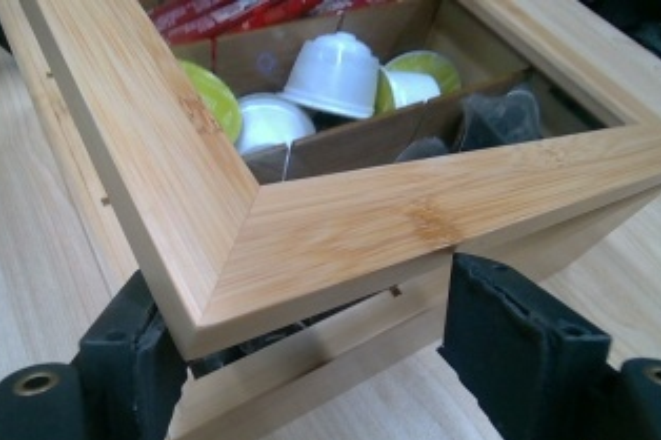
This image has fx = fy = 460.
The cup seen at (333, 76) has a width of 4.0 cm.
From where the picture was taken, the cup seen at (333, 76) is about 21.0 cm away.
